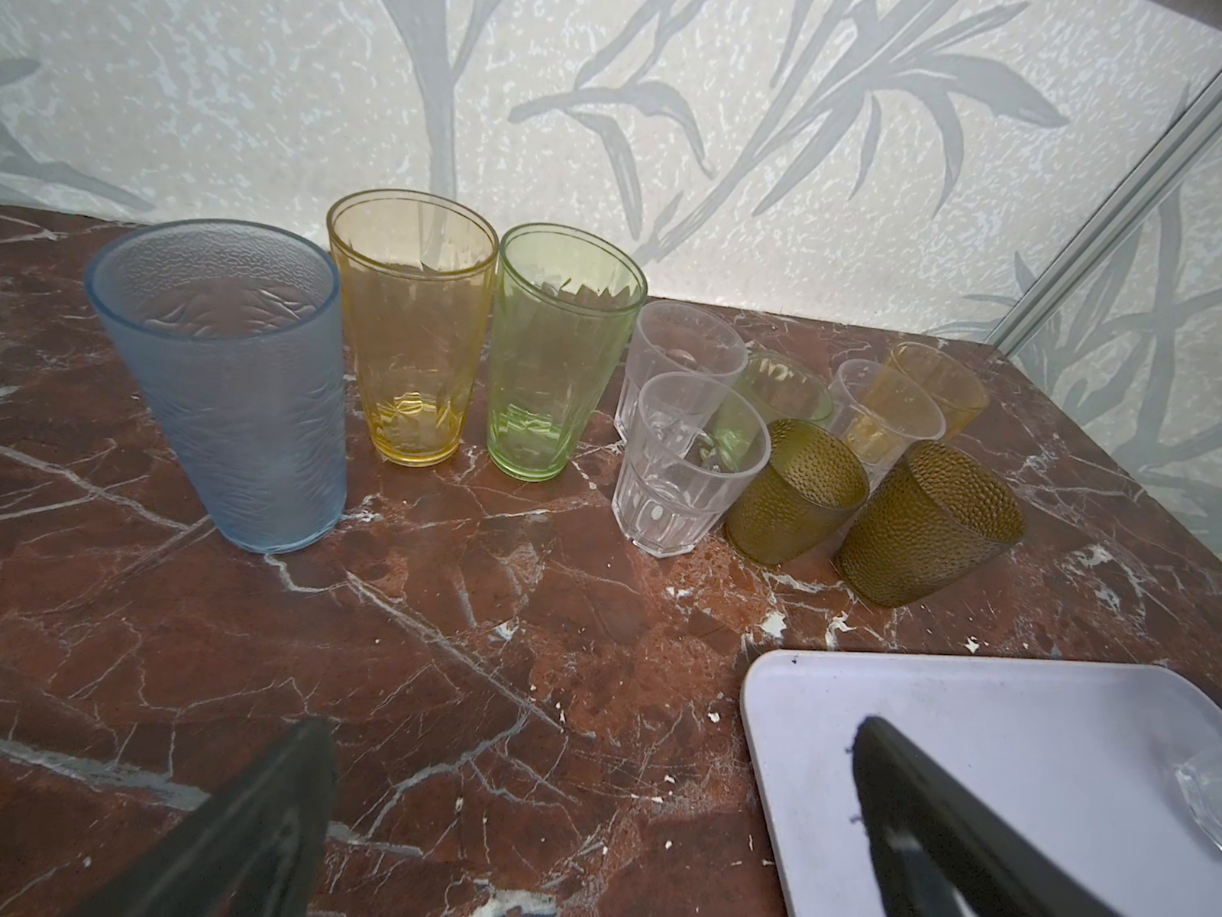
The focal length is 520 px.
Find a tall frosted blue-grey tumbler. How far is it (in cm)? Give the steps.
Location: (233, 413)
Edges: (159, 422), (341, 320)
Apparent size = √((341 − 159)² + (422 − 320)²) = 209 px
Real size ≈ 8.3 cm
Depth = focal length × real size / apparent size = 520 × 8.3 / 209 = 20.7 cm
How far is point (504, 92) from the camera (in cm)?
45.5
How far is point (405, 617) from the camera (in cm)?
27.7
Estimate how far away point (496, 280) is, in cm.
27.4
